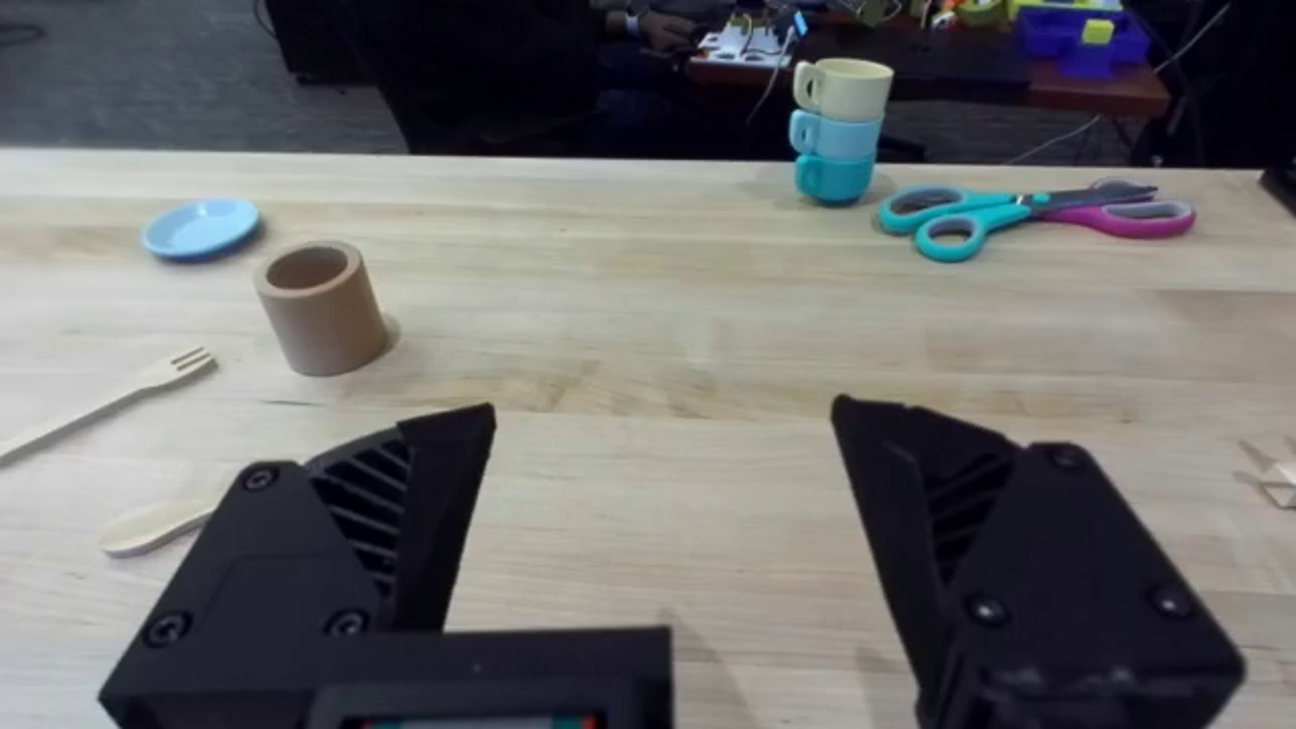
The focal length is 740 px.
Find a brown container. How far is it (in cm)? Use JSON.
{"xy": [316, 341], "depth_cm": 41.5}
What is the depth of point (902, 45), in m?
1.151
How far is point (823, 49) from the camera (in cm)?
113.6
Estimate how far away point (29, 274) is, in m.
0.520
